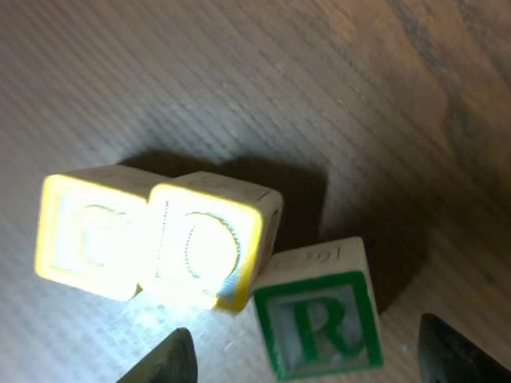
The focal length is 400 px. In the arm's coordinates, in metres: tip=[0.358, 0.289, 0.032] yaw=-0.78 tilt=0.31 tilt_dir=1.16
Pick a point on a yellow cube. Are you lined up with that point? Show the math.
Yellow cube: pixel (92, 233)
Where the gripper would land: (297, 342)
Offset right in the image ≈ -0.055 m
Offset up in the image ≈ 0.027 m
Image right, in the arm's axes = (cos(yaw), sin(yaw)) = (cos(-0.78), sin(-0.78)) = (0.711, -0.703)
Image up, in the arm's axes = (-sin(yaw), cos(yaw)) = (0.703, 0.711)
Move = offset right × image right + offset up × image up = -0.055 × (0.711, -0.703) + 0.027 × (0.703, 0.711) = (-0.020, 0.058) m
New position = tip + move = (0.358, 0.289) + (-0.020, 0.058) = (0.338, 0.347) m
Length of the move = √((-0.020)² + 0.058²) = 0.061 m
Lined up (within 0.02 m)? 0.061 ≥ 0.02, so no
